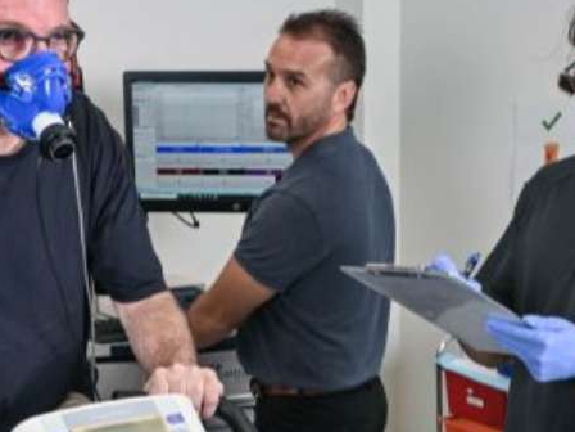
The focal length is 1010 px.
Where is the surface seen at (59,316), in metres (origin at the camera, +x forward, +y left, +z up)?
(1.69, 0.38, -0.17)

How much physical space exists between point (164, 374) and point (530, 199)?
83cm

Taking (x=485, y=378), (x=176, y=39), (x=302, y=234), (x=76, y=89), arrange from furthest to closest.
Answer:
1. (x=176, y=39)
2. (x=485, y=378)
3. (x=302, y=234)
4. (x=76, y=89)

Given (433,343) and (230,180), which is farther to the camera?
(433,343)

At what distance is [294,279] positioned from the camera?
2.21 meters

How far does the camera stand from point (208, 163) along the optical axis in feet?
9.78

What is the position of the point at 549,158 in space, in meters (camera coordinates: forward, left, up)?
(2.94, -0.76, 0.16)

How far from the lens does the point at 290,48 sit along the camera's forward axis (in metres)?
2.41

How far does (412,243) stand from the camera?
364cm

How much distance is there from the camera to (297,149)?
95.0 inches

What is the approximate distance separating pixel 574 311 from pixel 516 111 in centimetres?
152

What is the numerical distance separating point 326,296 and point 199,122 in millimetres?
915

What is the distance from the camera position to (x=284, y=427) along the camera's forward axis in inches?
87.4

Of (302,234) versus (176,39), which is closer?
(302,234)

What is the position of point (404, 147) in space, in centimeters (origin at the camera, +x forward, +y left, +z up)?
(363, -42, 24)

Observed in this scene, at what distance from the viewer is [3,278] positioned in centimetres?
163

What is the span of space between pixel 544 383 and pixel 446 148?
5.95 ft

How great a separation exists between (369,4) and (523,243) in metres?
1.90

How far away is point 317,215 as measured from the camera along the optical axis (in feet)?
7.21

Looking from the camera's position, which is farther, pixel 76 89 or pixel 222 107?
pixel 222 107

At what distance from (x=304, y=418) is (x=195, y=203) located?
0.97 meters

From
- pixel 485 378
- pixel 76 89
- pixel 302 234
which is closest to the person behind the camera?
pixel 76 89

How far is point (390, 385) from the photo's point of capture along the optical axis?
3756 millimetres
